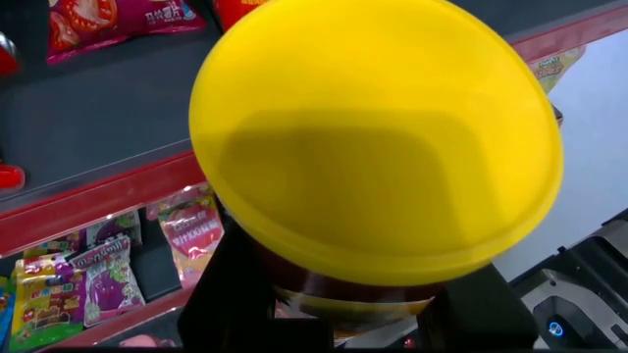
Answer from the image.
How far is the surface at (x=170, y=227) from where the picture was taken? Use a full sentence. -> Judging by eye, the surface at (x=170, y=227) is 64.3 cm from the camera.
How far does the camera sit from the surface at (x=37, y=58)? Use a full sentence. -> From the lens, the surface at (x=37, y=58) is about 34.3 cm away.
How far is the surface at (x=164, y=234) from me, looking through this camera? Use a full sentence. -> The camera depth at the surface at (x=164, y=234) is 64.0 cm.
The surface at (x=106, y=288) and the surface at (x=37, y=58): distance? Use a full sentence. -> The Euclidean distance from the surface at (x=106, y=288) to the surface at (x=37, y=58) measures 42.9 cm.
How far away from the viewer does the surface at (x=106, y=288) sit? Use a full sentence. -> In camera coordinates, the surface at (x=106, y=288) has a depth of 59.7 cm.
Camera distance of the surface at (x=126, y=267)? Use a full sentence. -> Judging by eye, the surface at (x=126, y=267) is 61.1 cm from the camera.
